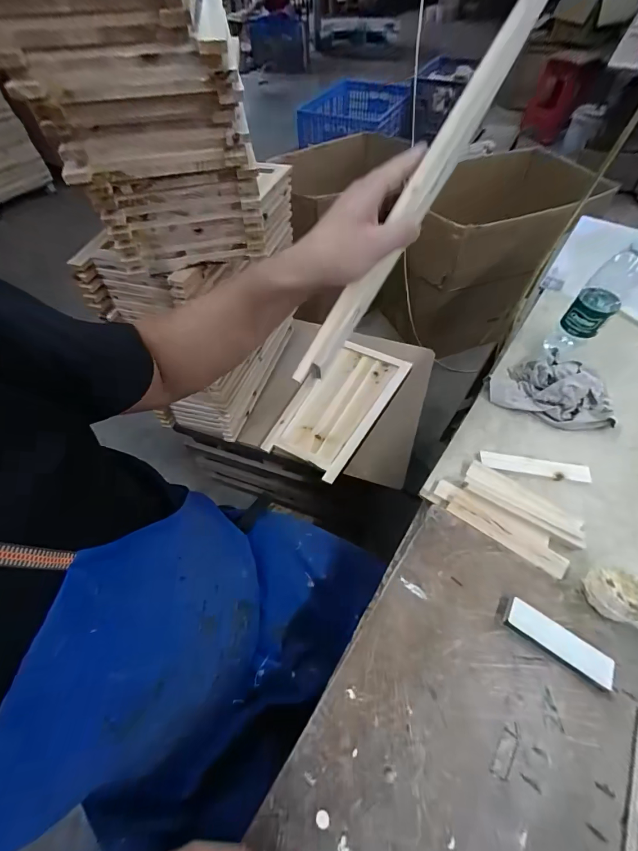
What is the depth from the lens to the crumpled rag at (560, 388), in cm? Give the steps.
Opposite edges: (489, 384), (613, 411)
Actual size across the line of sight ≈ 21.1 cm
Apparent size = √((613 - 489)² + (411 - 384)²) = 127 px
Focal length ≈ 340 px
Depth = focal length · actual size / apparent size = 340 · 21.1 / 127 = 56.5 cm
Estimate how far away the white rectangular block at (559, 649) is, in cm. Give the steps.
Opposite edges: (506, 606), (613, 679)
Actual size across the line of sight ≈ 15.0 cm
Apparent size = √((613 - 506)² + (679 - 606)²) = 130 px
Depth = focal length · actual size / apparent size = 340 · 15.0 / 130 = 39.2 cm
